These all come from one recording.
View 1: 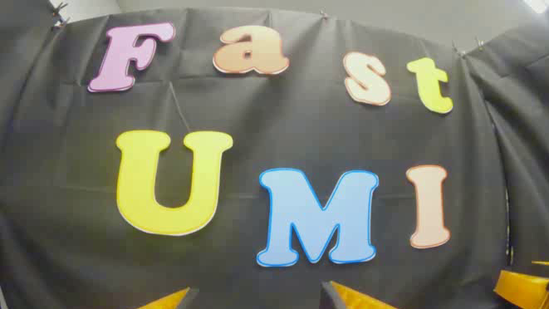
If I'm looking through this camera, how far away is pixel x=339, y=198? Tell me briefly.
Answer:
Close to 77.4 cm.
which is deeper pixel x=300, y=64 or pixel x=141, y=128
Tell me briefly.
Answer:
The farther one is pixel x=300, y=64.
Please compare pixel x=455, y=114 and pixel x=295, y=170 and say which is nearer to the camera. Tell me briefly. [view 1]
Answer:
The closer one is pixel x=295, y=170.
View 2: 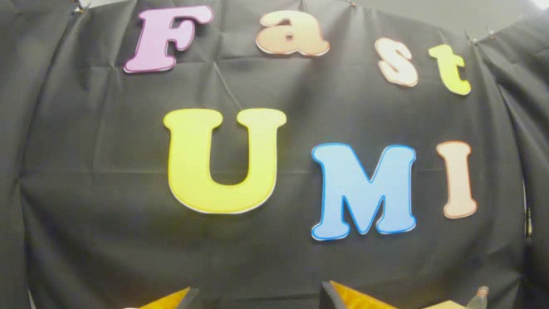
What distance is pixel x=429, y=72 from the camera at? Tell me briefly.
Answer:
Maybe 95.0 cm.
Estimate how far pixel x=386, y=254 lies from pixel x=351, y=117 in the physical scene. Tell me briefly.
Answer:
Looks like 51.4 cm.
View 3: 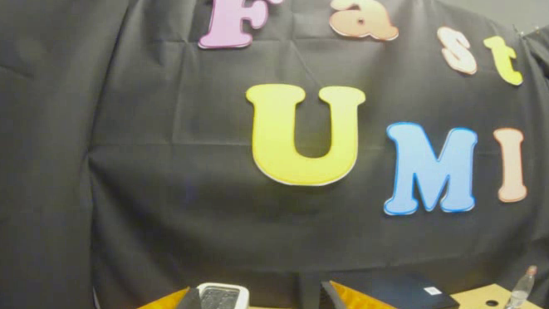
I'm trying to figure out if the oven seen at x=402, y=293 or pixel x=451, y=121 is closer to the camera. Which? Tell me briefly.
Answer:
The oven seen at x=402, y=293, I think.
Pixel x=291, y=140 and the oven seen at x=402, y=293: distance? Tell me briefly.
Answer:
My estimate is 55.4 cm.
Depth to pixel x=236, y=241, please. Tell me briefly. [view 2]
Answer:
About 70.0 cm from the camera.
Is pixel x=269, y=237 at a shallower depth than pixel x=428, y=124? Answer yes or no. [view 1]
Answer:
yes
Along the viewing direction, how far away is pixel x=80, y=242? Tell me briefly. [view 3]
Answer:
Approximately 59.7 cm.
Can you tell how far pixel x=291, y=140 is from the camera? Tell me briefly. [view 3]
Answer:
That's 77.9 cm.
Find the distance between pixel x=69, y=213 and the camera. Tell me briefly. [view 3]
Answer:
I'd say 57.2 cm.
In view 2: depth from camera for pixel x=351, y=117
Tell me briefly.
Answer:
It's roughly 84.6 cm from the lens.
